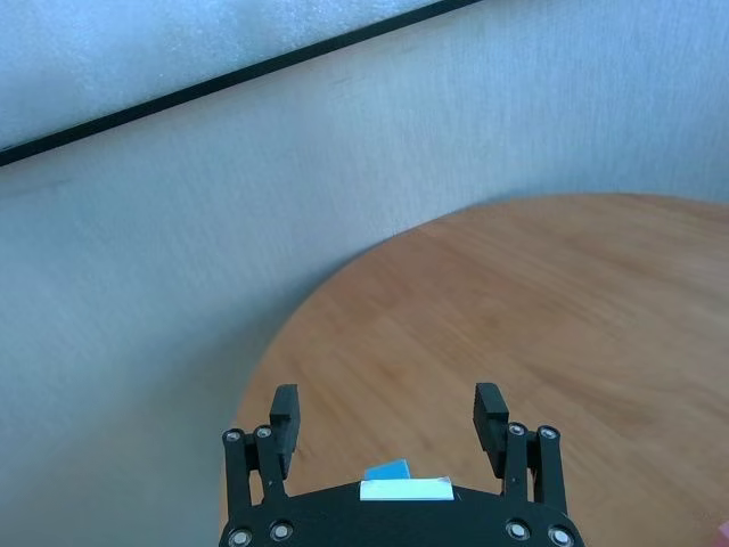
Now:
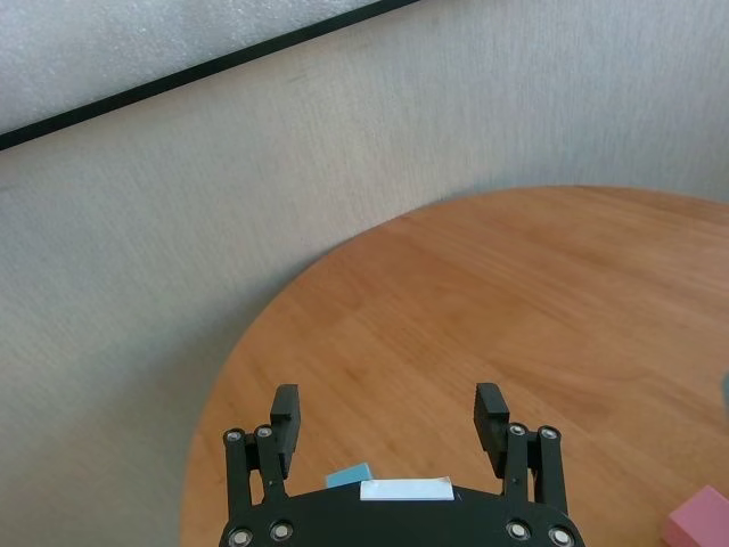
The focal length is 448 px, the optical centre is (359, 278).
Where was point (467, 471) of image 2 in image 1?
hidden
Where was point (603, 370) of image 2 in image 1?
[645, 380]
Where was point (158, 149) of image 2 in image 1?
[206, 147]
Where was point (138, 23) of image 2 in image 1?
[195, 25]
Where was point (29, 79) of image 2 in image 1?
[92, 78]
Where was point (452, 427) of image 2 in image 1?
hidden
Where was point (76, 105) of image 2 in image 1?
[133, 103]
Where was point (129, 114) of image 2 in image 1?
[180, 112]
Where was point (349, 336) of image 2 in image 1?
[384, 336]
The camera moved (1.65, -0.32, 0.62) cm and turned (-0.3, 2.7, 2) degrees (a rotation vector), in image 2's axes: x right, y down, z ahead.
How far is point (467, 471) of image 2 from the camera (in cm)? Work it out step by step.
Match in image 1: hidden, so can't triangulate
Depth: about 31.5 cm
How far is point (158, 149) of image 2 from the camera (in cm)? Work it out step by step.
Match in image 1: (206, 147)
Lens distortion: small
Corrected for the turn = (206, 147) rotated by (0.3, -2.7, -2) degrees = (177, 148)
Parallax in x = 177 - 158 = 19 px
Pixels from centre = 177 - 359 = -182 px
Depth = (focal length * move right - pixels from centre * move ahead) / parallax = (448 * 1.65 - (-182) * 0.62) / 19 = (739.2 - (-112.84)) / 19 = 852.04 / 19 = 44.8 cm
